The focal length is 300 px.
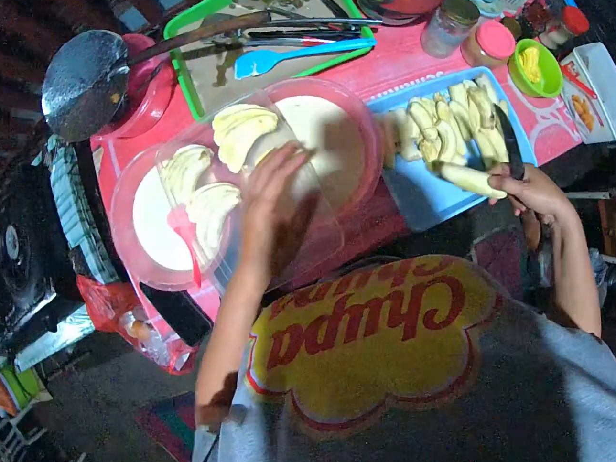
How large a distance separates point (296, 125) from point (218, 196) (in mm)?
173

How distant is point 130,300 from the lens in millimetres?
579

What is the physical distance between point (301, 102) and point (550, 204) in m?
0.414

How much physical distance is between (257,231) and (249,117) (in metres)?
0.191

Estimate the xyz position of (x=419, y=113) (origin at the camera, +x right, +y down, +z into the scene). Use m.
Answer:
(0.187, -0.202, 0.448)

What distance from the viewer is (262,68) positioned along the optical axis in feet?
1.595

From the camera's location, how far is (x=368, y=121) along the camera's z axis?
42.7 cm

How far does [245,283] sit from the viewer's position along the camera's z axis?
0.296 meters

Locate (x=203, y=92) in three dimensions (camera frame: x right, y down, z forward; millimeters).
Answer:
(-210, -263, 500)

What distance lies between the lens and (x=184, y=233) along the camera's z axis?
45.7cm

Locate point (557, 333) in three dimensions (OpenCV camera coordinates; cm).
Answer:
(17.5, 7.8, 14.5)

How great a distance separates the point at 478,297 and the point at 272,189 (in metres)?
0.209

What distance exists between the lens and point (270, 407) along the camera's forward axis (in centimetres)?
18.0

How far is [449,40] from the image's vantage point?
1.331ft

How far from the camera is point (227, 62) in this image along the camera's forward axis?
49.1 cm

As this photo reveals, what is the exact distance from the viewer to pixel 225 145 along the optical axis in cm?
40.5
